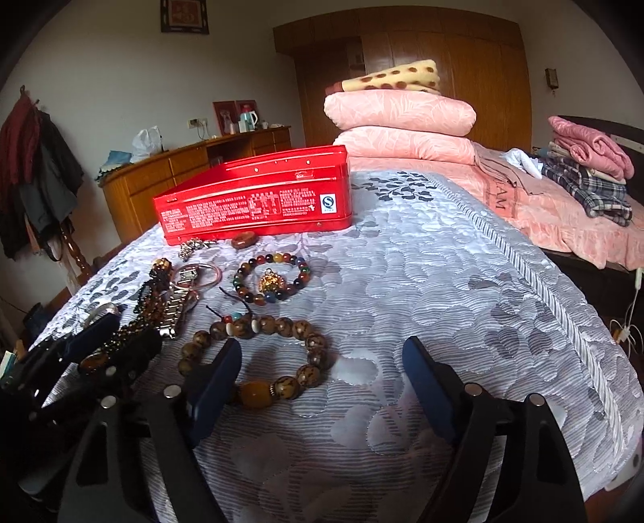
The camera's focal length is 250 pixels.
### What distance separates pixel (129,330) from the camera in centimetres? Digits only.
13.5

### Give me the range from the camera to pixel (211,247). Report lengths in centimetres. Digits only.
25.9

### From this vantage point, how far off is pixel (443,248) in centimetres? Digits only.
20.1

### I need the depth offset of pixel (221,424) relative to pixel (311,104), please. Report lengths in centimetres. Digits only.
-339.2

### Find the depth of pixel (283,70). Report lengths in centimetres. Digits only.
293.7

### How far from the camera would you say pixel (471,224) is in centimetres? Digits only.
24.0

